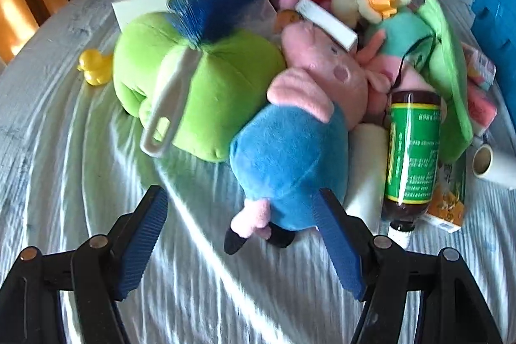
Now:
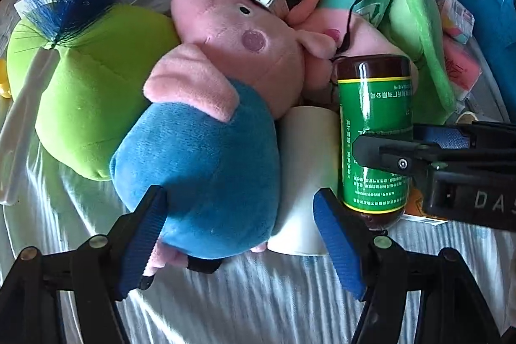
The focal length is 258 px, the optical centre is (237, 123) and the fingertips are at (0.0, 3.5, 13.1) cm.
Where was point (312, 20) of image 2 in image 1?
[374, 62]
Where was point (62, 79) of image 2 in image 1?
[202, 74]
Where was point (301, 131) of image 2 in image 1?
[363, 142]
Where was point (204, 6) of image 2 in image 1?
[309, 43]
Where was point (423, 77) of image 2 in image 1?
[451, 113]
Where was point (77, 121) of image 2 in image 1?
[213, 108]
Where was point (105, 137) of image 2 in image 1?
[230, 125]
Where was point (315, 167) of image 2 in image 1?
[371, 169]
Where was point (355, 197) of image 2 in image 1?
[398, 191]
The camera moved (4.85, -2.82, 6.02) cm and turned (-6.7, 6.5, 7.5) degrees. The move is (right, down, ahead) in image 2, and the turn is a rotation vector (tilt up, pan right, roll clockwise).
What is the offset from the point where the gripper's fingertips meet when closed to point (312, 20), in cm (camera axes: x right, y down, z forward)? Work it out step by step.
In image 1: (374, 62)
Lens distortion: too large to triangulate
Estimated depth ≈ 19.7 cm
Right of the camera ≈ 6.2 cm
Down from the camera ≈ -8.6 cm
From the fingertips = (right, down, depth) − fingertips = (6.2, -8.6, 19.7) − (0.0, 3.5, 13.1) = (6.2, -12.1, 6.6) cm
Would the fingertips close on that exact spot? no
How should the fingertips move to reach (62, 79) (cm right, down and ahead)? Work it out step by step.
In image 1: (202, 74)
Lens distortion: too large to triangulate
Estimated depth ≈ 12.3 cm
Right of the camera ≈ -10.2 cm
Down from the camera ≈ -2.6 cm
From the fingertips = (right, down, depth) − fingertips = (-10.2, -2.6, 12.3) − (0.0, 3.5, 13.1) = (-10.2, -6.1, -0.8) cm
Would the fingertips close on that exact spot? no
